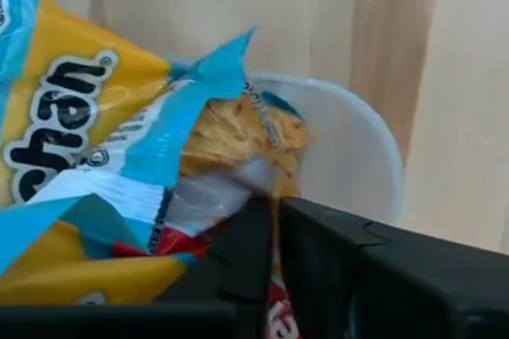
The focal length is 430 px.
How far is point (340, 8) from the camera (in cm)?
16.0
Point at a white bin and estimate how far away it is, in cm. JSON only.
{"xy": [352, 178], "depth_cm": 17.1}
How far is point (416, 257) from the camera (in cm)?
5.7
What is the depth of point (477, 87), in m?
0.160
